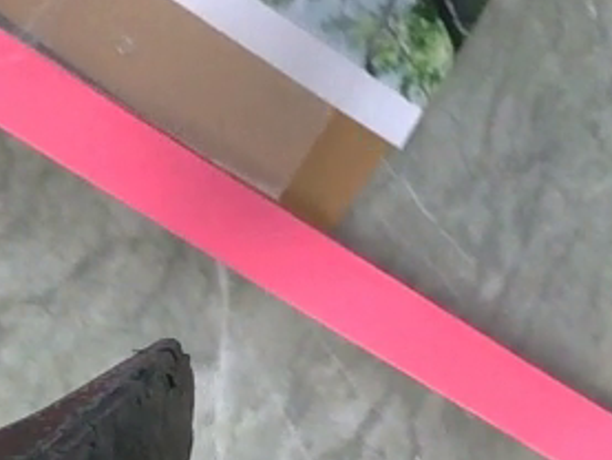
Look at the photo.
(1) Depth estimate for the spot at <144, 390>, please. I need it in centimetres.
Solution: Approx. 12.6 cm
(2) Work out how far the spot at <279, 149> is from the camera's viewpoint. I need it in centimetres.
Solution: Approx. 27.7 cm
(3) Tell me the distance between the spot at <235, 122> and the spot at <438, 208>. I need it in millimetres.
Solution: Approx. 65 mm
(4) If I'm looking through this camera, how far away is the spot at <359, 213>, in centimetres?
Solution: Approx. 28.4 cm
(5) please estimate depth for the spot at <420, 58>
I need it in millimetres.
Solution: Approx. 284 mm
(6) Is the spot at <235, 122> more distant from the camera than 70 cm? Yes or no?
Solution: No
